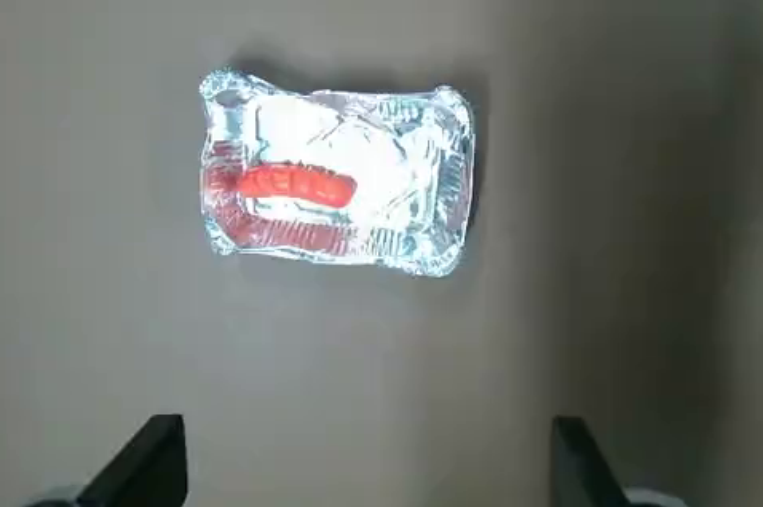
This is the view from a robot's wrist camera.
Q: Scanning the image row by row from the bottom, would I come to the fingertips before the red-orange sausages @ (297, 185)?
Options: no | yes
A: yes
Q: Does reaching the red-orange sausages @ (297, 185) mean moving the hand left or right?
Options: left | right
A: left
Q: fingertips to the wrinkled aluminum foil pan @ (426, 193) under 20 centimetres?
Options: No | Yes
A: No
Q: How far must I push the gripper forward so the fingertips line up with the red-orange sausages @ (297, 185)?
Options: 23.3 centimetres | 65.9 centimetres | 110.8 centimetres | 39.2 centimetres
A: 39.2 centimetres
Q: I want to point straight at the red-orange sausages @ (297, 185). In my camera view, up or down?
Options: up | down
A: up
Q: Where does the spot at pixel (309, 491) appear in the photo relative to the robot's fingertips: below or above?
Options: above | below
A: below
